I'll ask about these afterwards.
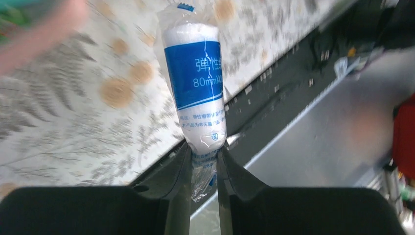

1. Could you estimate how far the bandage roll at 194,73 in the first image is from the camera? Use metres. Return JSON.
{"estimate_m": 0.115}
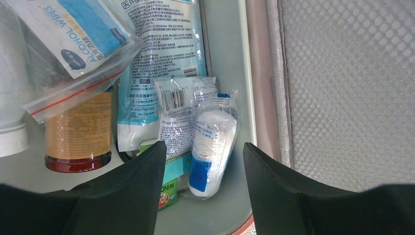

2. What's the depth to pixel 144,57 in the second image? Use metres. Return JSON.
{"estimate_m": 0.157}
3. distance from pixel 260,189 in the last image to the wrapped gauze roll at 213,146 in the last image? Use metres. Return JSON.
{"estimate_m": 0.082}
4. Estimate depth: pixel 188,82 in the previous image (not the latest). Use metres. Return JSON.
{"estimate_m": 0.117}
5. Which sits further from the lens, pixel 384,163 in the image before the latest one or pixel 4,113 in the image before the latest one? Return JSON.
{"estimate": "pixel 384,163 in the image before the latest one"}
